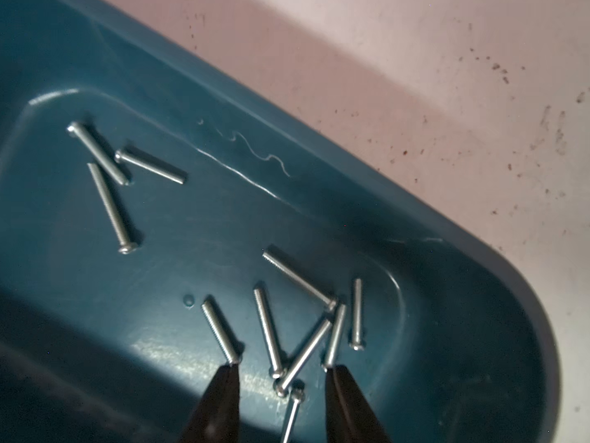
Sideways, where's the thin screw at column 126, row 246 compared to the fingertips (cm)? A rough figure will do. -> left 8 cm
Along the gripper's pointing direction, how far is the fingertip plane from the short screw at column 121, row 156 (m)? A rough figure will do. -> roughly 0.07 m
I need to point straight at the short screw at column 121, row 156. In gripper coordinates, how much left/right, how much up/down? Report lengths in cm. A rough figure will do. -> left 8 cm and up 6 cm
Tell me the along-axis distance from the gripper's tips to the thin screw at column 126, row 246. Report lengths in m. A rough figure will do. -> roughly 0.05 m
